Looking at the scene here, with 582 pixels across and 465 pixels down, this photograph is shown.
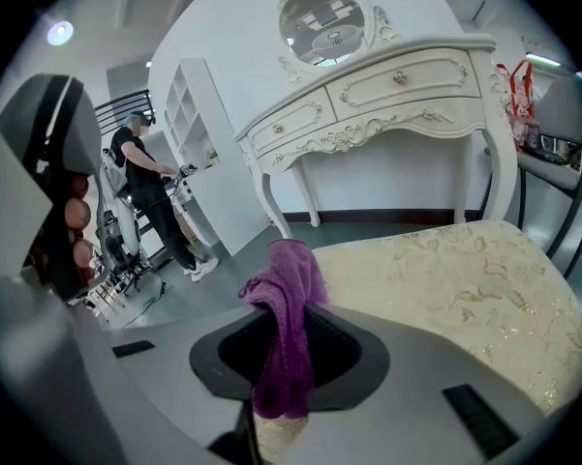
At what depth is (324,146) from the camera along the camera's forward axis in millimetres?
428

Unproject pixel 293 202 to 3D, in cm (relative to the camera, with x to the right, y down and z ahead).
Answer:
(2.5, -26.2, 125.7)

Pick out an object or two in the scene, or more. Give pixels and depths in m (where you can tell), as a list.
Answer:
- cloth (290,292): 0.107 m
- seat (463,281)

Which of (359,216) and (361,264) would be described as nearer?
(361,264)

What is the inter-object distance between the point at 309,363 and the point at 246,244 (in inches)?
52.70

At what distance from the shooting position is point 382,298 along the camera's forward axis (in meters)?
0.11

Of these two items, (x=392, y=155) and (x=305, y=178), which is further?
(x=305, y=178)

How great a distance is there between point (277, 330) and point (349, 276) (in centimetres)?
9.3

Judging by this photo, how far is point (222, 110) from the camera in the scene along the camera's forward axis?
1.03m

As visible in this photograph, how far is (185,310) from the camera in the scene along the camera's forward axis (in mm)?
873

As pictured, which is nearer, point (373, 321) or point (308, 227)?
point (373, 321)

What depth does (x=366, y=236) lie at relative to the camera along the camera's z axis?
84.7 centimetres

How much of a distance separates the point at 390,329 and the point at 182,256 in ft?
4.70

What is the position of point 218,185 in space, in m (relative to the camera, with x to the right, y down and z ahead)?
(-0.613, -0.400, 1.125)

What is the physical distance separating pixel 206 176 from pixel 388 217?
4.512 ft

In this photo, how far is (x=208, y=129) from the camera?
3.252ft

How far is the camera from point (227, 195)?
3.901 ft

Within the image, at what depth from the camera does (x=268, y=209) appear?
2.538 feet
